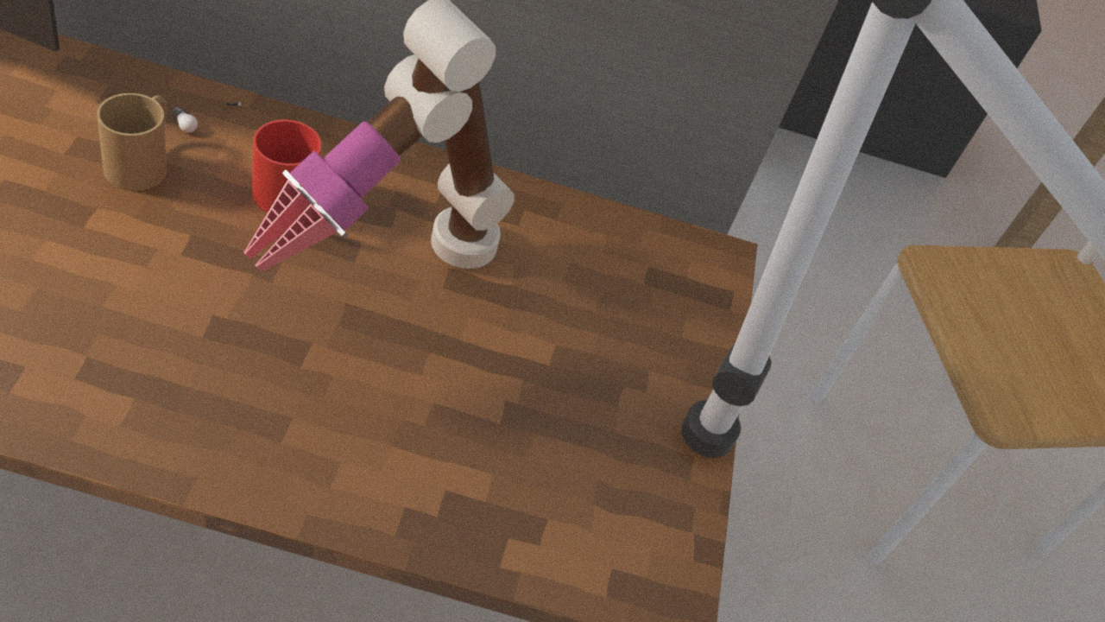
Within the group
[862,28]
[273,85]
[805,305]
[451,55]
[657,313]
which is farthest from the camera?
[805,305]

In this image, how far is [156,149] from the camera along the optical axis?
4.805 ft

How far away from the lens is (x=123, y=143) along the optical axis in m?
1.431

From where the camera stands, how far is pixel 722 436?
4.580 feet

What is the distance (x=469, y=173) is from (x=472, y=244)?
0.460 ft

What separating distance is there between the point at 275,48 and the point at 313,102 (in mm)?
117

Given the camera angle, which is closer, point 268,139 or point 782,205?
point 268,139

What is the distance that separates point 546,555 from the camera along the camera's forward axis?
4.200 ft

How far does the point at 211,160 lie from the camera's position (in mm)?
1558

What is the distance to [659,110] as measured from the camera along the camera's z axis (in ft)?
6.170

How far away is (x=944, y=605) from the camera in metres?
2.183

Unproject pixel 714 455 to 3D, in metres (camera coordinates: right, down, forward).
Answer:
(0.200, 0.179, 1.408)

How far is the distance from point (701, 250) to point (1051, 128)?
2.364ft

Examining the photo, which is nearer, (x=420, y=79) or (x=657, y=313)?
(x=420, y=79)

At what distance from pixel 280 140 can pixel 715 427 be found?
0.686 metres

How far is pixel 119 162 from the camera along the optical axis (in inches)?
57.33

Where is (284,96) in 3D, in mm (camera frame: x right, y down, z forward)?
(-475, -380, 2017)

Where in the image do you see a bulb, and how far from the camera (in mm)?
[185,120], 1563 mm
